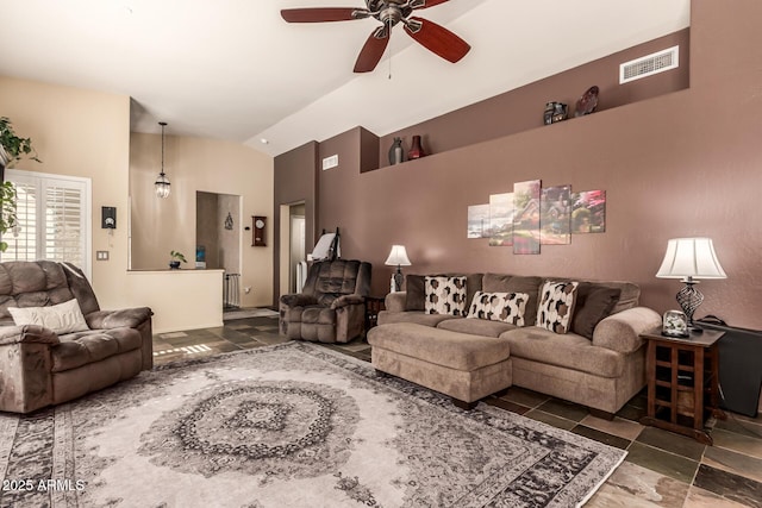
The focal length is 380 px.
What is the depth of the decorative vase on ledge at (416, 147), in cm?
542.6
